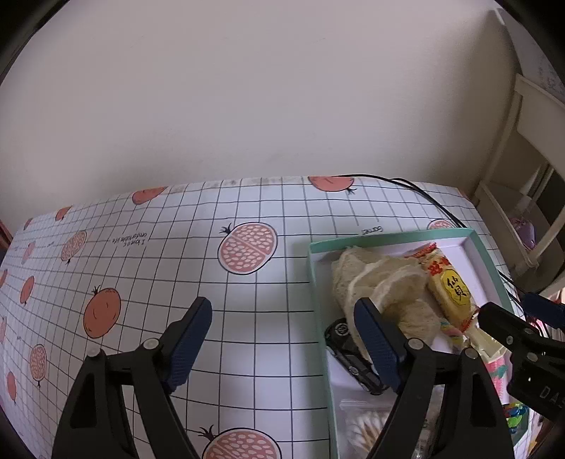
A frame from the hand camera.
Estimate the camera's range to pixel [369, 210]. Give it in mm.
260 mm
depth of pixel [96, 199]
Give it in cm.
30.8 cm
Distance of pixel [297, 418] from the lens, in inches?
5.0 in
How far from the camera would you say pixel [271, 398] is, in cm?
13.8 cm
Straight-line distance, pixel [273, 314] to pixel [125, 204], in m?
0.301 m
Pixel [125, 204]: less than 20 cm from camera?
Nope
